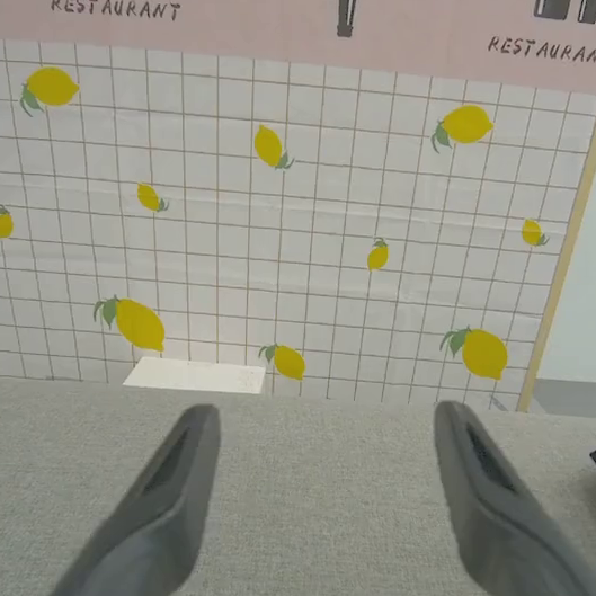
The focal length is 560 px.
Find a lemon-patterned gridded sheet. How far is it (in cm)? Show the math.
Location: (98, 203)
Endpoints: (150, 353), (168, 52)
Size in the image = √((168 - 150)² + (353 - 52)²) = 302 px
Real size ≈ 46.5 cm
Distance from the camera = focal length · real size / size in the image = 560 · 46.5 / 302 = 86.2 cm
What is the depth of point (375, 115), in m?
0.80
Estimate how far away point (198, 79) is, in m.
0.78
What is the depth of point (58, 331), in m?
0.97
